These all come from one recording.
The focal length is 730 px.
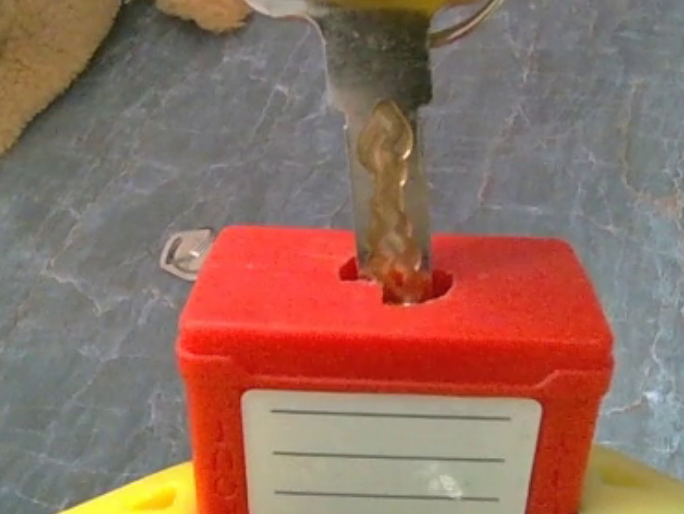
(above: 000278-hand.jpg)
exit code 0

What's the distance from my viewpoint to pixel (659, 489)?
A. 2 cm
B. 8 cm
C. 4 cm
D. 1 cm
B
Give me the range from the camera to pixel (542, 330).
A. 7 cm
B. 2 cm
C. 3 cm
A
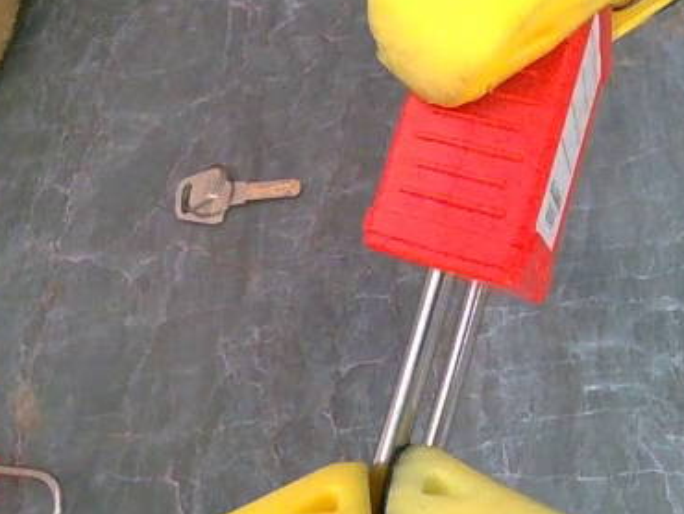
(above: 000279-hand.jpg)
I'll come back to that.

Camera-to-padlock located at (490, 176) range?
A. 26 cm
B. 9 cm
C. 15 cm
B
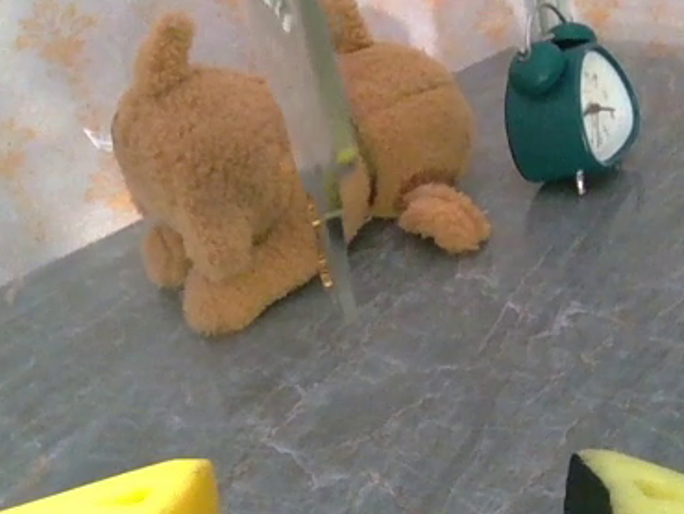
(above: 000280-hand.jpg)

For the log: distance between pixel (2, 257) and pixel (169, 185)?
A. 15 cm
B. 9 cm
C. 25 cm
C
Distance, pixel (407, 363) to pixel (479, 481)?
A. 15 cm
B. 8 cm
B
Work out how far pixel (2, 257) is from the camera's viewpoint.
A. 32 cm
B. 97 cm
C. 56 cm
C
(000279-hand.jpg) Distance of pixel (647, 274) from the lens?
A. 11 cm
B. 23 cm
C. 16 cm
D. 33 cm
B
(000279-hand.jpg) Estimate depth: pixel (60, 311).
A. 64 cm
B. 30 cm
B
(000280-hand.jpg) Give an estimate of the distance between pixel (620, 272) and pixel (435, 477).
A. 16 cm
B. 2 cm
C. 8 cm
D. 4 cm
A
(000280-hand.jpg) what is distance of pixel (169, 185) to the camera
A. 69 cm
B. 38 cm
B
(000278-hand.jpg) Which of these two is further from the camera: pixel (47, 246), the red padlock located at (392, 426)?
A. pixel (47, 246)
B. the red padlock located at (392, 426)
A
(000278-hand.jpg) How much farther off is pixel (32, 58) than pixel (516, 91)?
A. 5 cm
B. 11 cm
A
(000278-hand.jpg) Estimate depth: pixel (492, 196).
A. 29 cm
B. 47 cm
A
